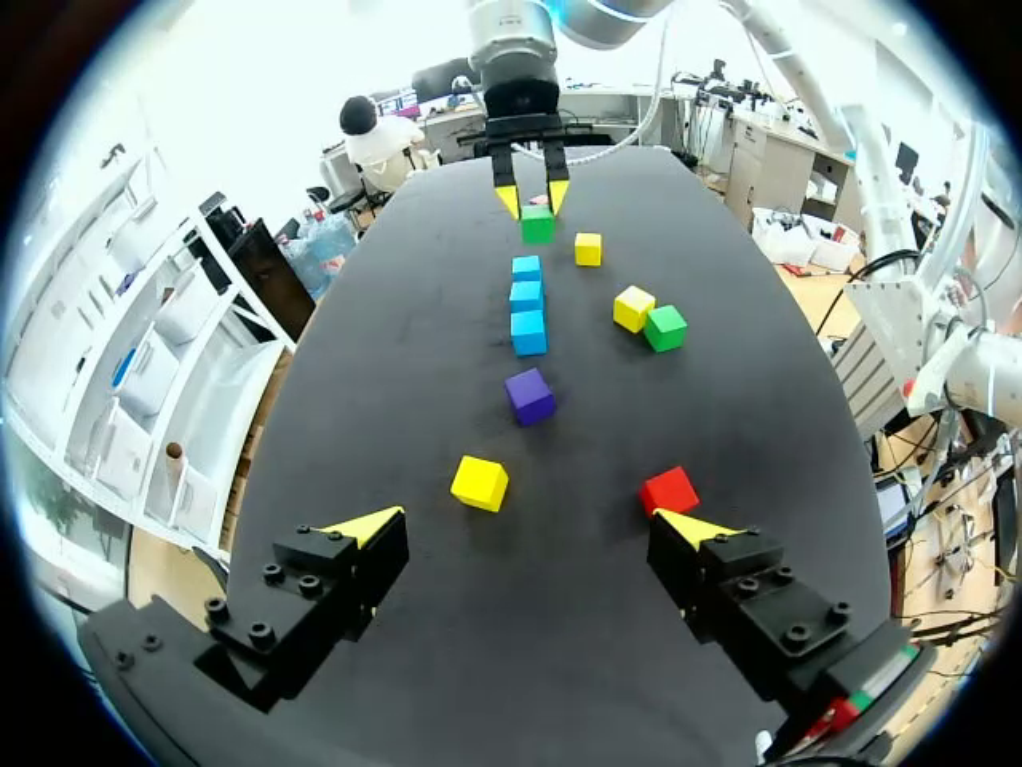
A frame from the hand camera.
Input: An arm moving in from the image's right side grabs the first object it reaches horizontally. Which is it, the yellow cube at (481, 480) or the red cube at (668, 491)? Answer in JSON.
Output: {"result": "the red cube"}
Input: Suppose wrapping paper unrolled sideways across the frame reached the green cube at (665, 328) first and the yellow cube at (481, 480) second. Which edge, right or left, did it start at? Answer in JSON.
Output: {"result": "right"}
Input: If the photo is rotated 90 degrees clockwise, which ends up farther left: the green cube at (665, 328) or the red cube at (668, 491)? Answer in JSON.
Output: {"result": "the red cube"}
